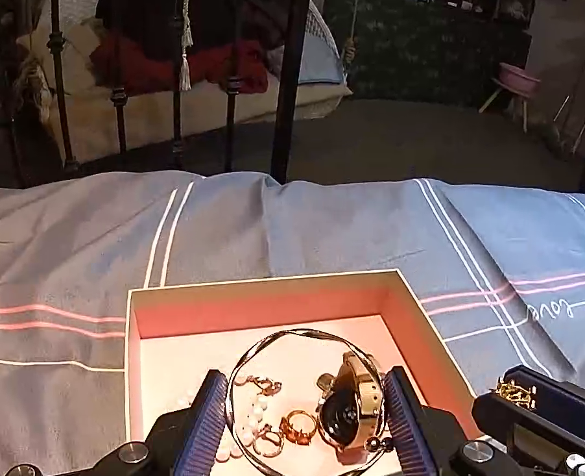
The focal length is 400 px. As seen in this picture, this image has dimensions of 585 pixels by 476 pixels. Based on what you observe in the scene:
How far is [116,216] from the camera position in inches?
14.31

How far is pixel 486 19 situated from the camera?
2382mm

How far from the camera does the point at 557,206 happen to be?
517mm

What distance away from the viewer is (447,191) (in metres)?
0.488

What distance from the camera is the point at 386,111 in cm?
231.8

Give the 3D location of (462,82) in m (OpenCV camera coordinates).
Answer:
(1.216, -1.158, 2.561)

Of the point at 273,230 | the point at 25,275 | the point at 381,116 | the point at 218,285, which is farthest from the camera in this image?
the point at 381,116

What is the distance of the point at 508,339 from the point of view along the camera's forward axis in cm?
30.6

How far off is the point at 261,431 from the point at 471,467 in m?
0.181

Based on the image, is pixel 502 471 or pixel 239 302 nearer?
pixel 502 471

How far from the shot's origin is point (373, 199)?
1.496 feet

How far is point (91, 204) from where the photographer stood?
0.372 m

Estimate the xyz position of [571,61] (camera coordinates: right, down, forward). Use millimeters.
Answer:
(2068, -1401, 2259)

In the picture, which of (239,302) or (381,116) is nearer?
(239,302)

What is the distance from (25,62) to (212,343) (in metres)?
1.142

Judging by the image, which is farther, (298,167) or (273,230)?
(298,167)

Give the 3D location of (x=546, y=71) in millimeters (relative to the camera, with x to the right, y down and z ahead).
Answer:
(1976, -1373, 2497)

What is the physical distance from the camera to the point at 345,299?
0.300 meters

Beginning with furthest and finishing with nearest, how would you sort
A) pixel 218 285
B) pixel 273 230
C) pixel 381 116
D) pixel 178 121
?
pixel 381 116, pixel 178 121, pixel 273 230, pixel 218 285

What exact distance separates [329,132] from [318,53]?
0.558 metres

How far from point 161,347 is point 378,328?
16.9 cm

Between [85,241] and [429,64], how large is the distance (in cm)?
263.0

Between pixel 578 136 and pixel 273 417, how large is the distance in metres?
3.023
